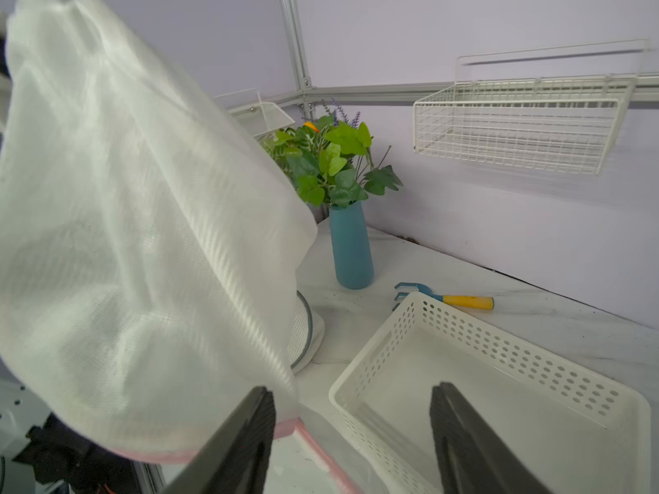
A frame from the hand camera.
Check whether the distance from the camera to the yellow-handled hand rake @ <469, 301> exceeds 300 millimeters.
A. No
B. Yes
B
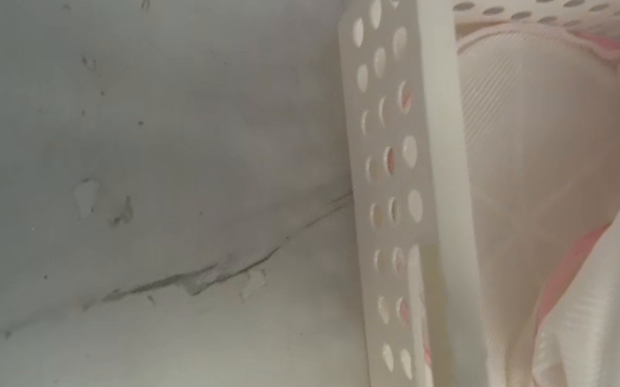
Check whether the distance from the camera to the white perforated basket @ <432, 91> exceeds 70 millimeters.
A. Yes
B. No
A
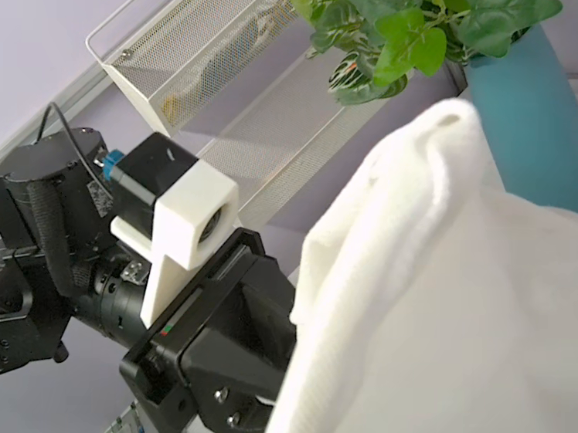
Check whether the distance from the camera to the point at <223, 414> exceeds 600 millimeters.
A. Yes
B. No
B
